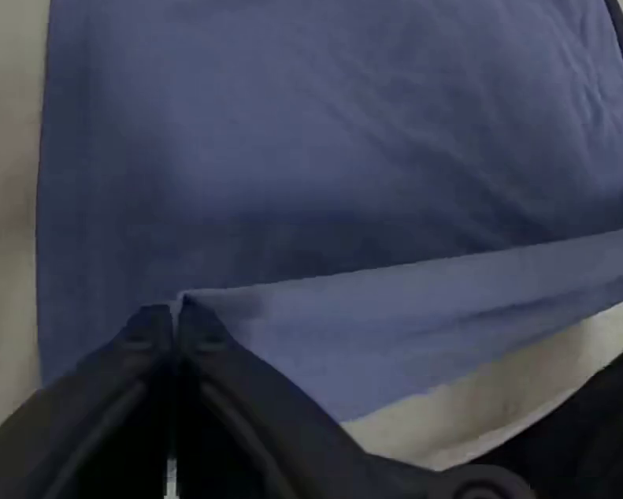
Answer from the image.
Prompt: The spot at [350, 85] and the spot at [198, 189]: which of them is farther from the lens?
Response: spot at [350, 85]

Prompt: How far from the camera would you say the spot at [200, 247] is (m)? No need to be exact. Number only.
Response: 0.19

Prompt: Based on this photo, what's the distance between the spot at [491, 243] and the spot at [350, 85] (m)? No need to be exact. Number only.
Response: 0.13

Prompt: Find which of the spot at [282, 15] and the spot at [491, 243] lies farther from the camera.
Response: spot at [491, 243]

Prompt: If I'm looking through this camera, how far away is the spot at [158, 276] (m)? No need to be exact. Number only.
Response: 0.18

Prompt: How far away does the spot at [49, 240] sit from the point where this was shot (m)? No need to be exact. Number only.
Response: 0.16

